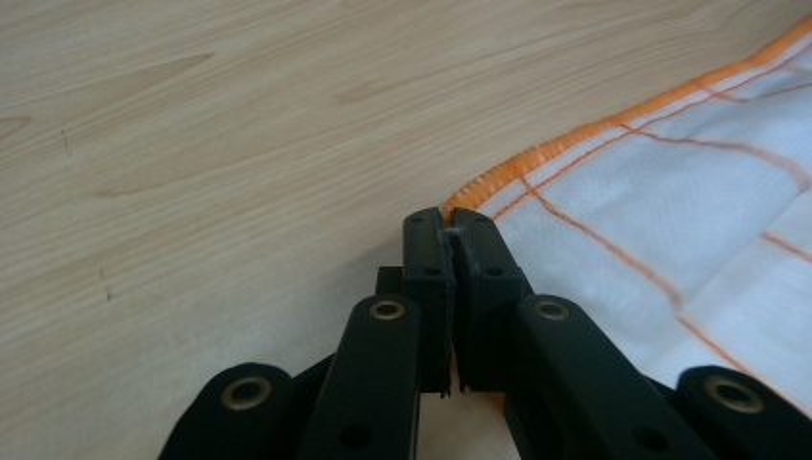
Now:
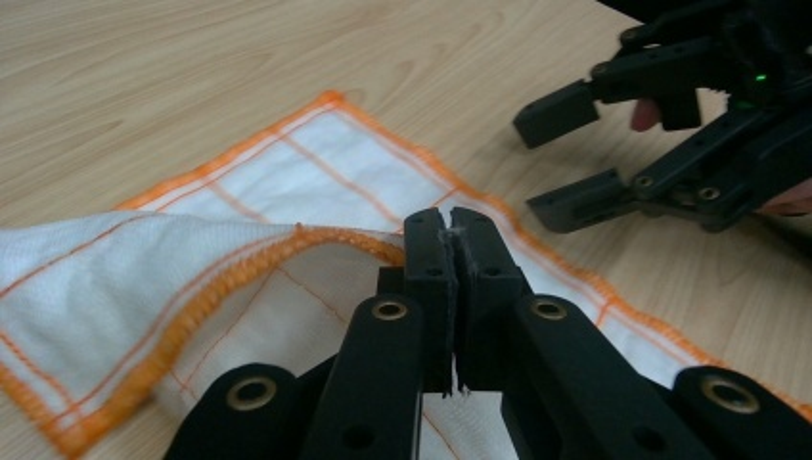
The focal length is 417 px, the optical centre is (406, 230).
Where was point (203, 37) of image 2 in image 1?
out of view
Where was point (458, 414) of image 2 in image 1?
out of view
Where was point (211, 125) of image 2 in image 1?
out of view
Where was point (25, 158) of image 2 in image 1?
out of view
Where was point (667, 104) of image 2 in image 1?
out of view
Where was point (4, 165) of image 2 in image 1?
out of view
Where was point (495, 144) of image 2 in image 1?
out of view
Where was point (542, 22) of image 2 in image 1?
out of view
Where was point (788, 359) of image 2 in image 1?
out of view
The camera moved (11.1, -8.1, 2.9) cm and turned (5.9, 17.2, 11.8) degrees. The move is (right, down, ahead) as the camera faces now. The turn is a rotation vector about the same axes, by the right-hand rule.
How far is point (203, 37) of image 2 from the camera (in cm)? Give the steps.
Match in image 1: out of view, so can't triangulate
Depth ≈ 26.7 cm
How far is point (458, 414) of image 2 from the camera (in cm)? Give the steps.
Match in image 1: out of view, so can't triangulate
Depth ≈ 14.3 cm
